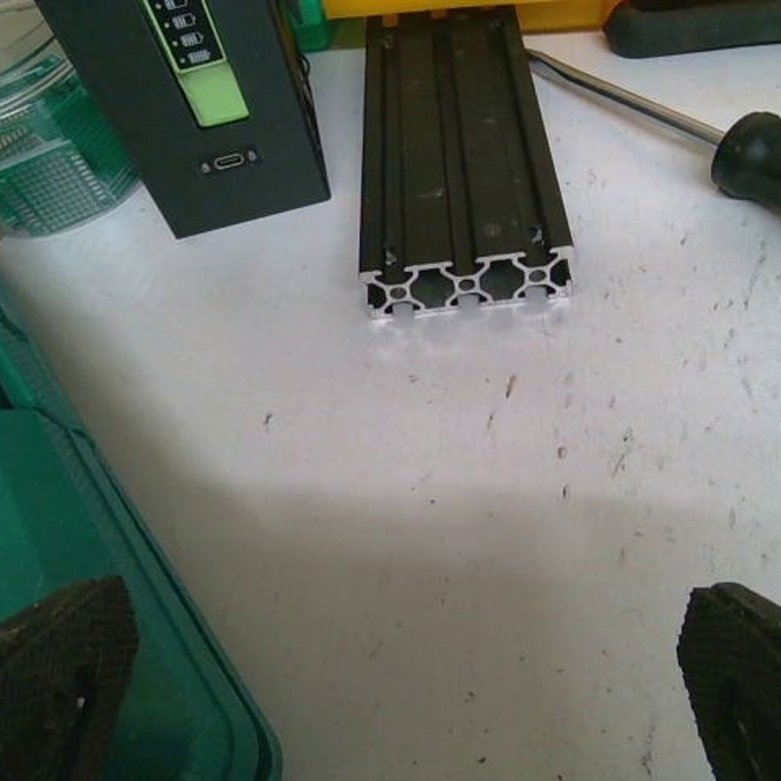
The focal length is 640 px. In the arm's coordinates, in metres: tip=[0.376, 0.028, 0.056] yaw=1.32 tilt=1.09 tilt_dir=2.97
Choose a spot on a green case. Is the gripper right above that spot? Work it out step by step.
Green case: at (2, 505)
Where the gripper would land: (452, 695)
Gap right in the picture ≈ -0.083 m
Gap up in the picture ≈ 0.026 m
Picture right, in the arm's axes = (cos(yaw), sin(yaw)) = (cos(1.32), sin(1.32)) = (0.248, 0.969)
Picture up, in the arm's axes = (-sin(yaw), cos(yaw)) = (-0.969, 0.248)
Move = gap right × picture right + gap up × picture up = -0.083 × (0.248, 0.969) + 0.026 × (-0.969, 0.248) = (-0.046, -0.074) m
New position = tip + move = (0.376, 0.028) + (-0.046, -0.074) = (0.330, -0.046) m
Length of the move = √((-0.046)² + (-0.074)²) = 0.087 m
Lined up (within 0.02 m)? 0.087 ≥ 0.02, so no
